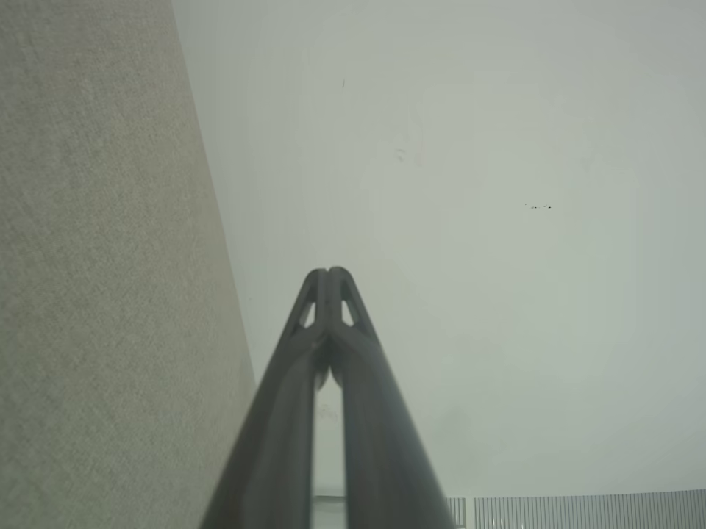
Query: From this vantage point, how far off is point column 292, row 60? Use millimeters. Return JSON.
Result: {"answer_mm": 486}
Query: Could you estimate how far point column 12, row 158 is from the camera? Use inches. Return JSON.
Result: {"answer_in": 5.5}
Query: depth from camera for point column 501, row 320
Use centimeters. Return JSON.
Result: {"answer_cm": 76.3}
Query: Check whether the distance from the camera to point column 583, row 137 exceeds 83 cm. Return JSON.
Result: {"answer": false}
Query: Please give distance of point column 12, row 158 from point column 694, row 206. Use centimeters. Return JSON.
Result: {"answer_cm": 86.7}
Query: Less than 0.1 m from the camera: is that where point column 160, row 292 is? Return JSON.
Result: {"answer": false}
